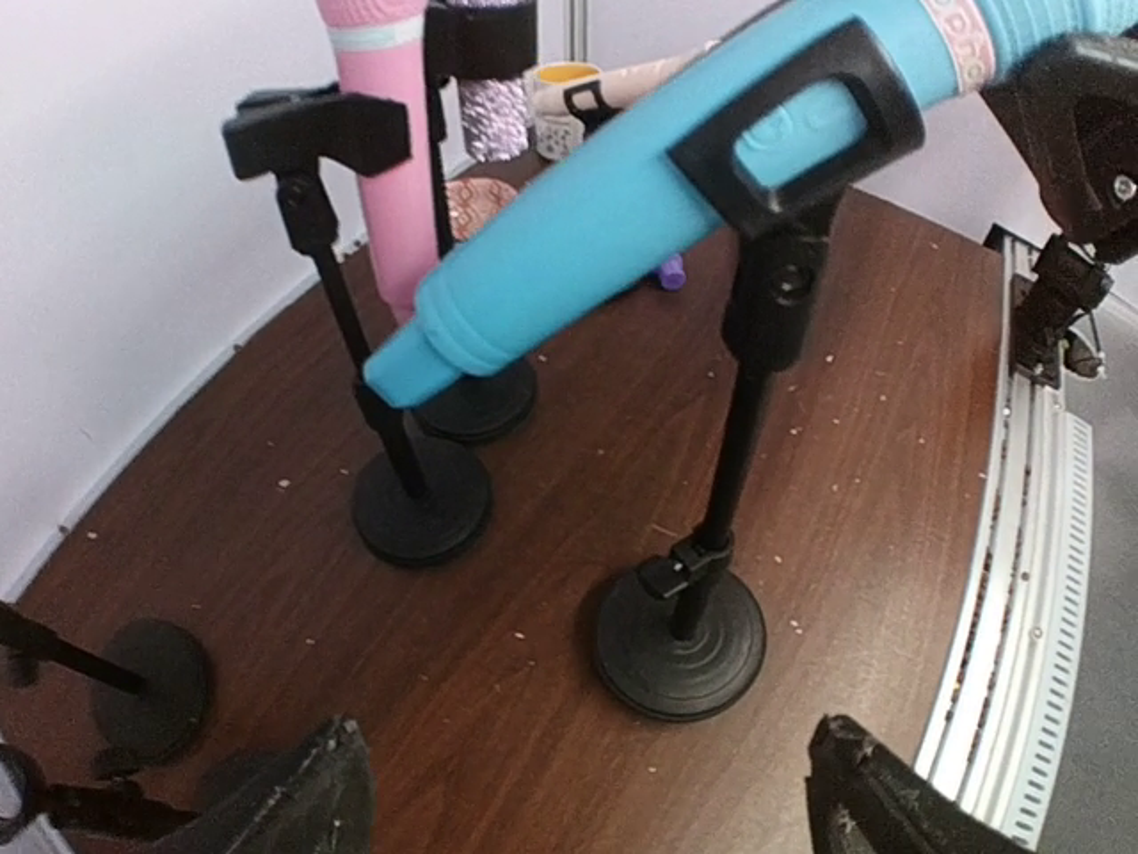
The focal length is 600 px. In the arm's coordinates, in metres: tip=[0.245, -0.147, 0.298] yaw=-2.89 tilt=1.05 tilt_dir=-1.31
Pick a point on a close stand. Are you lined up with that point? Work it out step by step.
Close stand: pixel (475, 410)
Spot straight below the gripper: (595, 804)
Error right in the image ≈ -0.096 m
Error up in the image ≈ 0.292 m
Image right, in the arm's axes = (cos(yaw), sin(yaw)) = (cos(-2.89), sin(-2.89)) = (-0.969, -0.249)
Image up, in the arm's axes = (-sin(yaw), cos(yaw)) = (0.249, -0.969)
Move = error right * image right + error up * image up = -0.096 * (-0.969, -0.249) + 0.292 * (0.249, -0.969) = (0.166, -0.259) m
Goal = tip + move = (0.245, -0.147) + (0.166, -0.259) = (0.411, -0.406) m
Distance to move = sqrt(0.166^2 + (-0.259)^2) = 0.308 m
Lined up (within 0.02 m)? 0.308 >= 0.02, so no
